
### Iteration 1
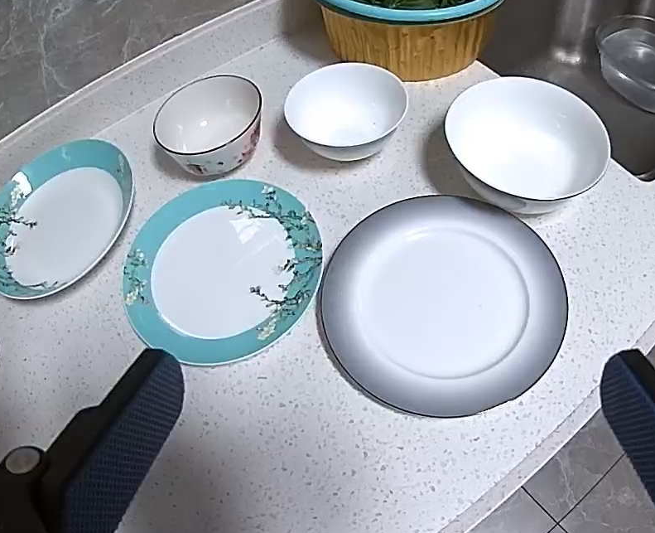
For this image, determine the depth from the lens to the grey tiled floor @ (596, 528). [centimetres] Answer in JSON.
{"estimate_cm": 82.3}
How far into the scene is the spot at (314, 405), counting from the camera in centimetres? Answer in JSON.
{"estimate_cm": 36.8}

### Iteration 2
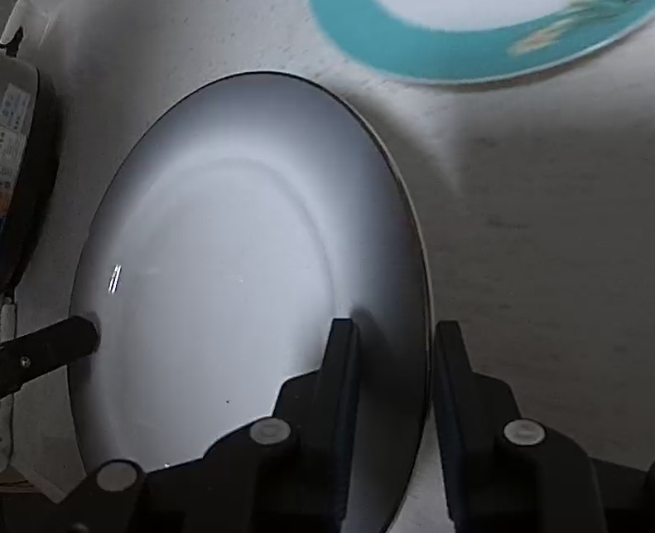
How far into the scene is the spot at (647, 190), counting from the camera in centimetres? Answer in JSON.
{"estimate_cm": 11.8}
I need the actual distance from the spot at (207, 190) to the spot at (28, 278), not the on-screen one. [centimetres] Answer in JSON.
{"estimate_cm": 29.9}
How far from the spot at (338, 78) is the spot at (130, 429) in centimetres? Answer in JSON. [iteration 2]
{"estimate_cm": 18.5}
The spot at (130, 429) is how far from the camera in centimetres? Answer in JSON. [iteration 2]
{"estimate_cm": 21.7}

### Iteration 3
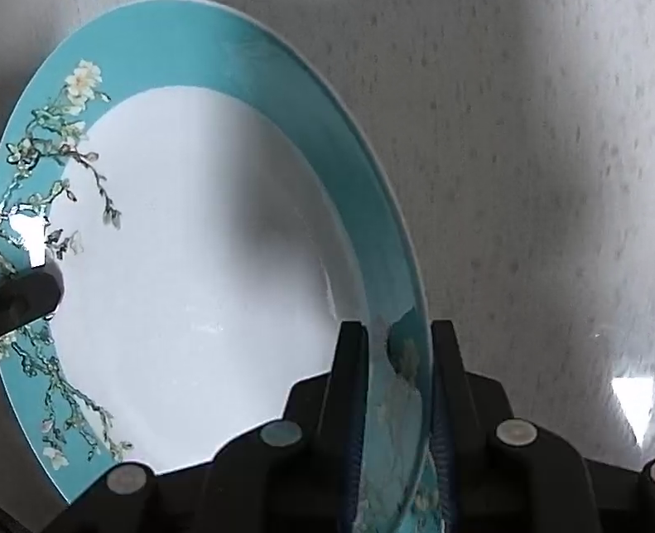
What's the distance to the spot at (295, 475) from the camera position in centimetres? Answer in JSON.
{"estimate_cm": 7.7}

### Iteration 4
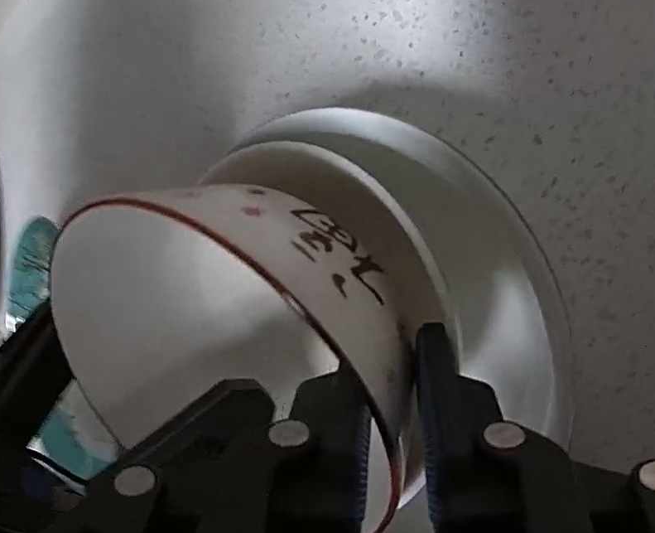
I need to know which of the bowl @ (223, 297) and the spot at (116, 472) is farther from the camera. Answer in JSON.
{"estimate": "bowl @ (223, 297)"}
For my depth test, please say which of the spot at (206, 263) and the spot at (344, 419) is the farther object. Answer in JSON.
{"estimate": "spot at (206, 263)"}
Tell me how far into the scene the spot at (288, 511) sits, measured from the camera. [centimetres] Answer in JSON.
{"estimate_cm": 7.3}
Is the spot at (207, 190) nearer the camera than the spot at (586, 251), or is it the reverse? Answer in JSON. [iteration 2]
{"estimate": "spot at (586, 251)"}
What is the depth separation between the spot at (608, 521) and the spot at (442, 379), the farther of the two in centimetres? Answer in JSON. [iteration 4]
{"estimate_cm": 3.6}
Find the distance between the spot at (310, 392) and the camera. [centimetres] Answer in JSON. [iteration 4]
{"estimate_cm": 10.0}
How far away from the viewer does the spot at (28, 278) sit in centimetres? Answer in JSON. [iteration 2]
{"estimate_cm": 40.4}
